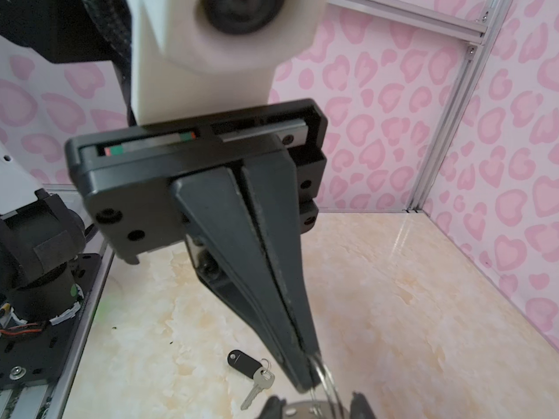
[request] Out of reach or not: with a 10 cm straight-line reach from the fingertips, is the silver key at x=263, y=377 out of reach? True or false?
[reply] True
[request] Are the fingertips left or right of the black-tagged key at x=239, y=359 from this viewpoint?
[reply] Right
